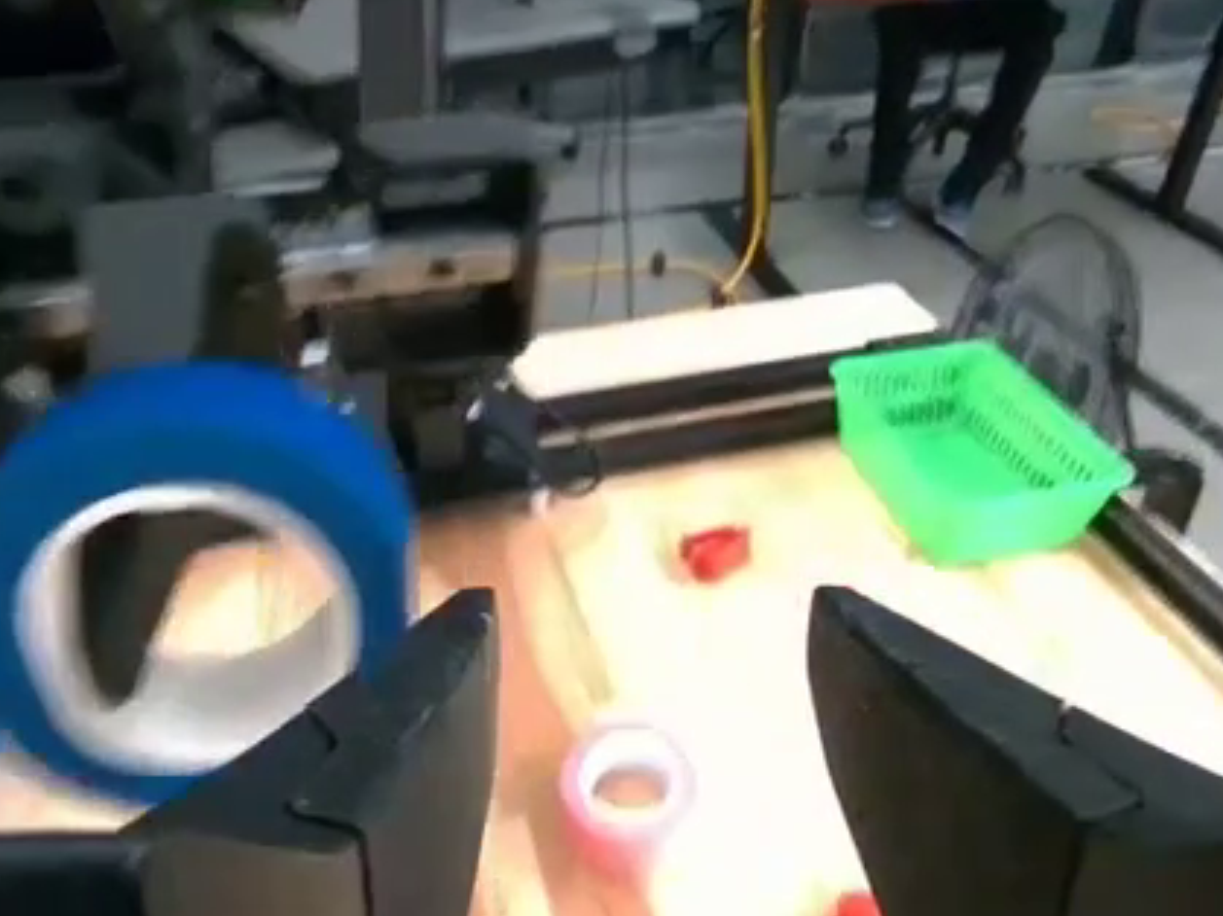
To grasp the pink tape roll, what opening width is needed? About 0.053 metres
